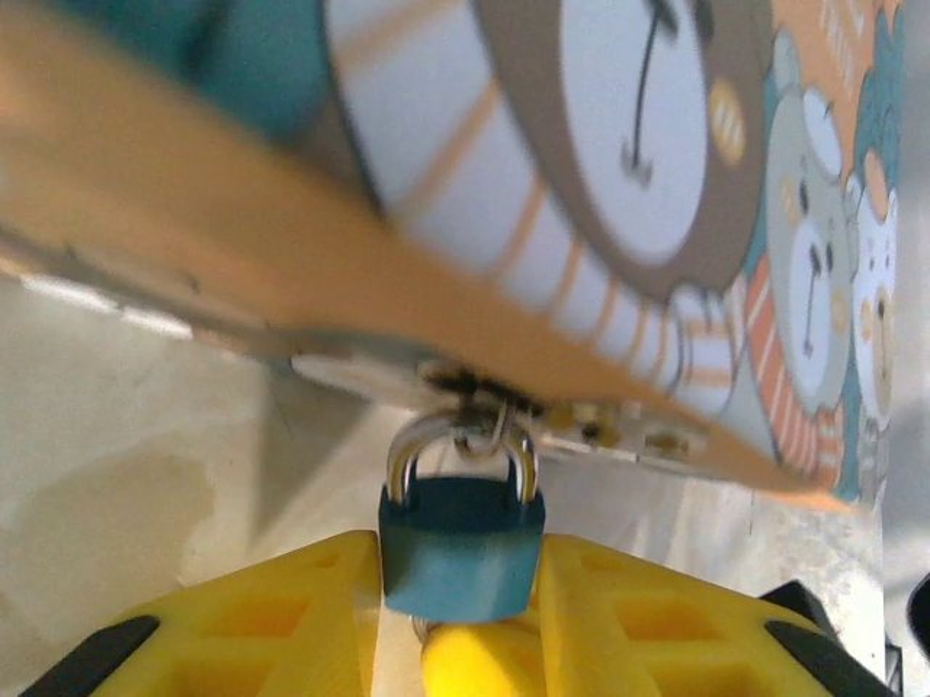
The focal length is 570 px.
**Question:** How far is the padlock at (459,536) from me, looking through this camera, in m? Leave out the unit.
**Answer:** 0.086

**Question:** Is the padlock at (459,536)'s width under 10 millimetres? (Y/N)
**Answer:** N

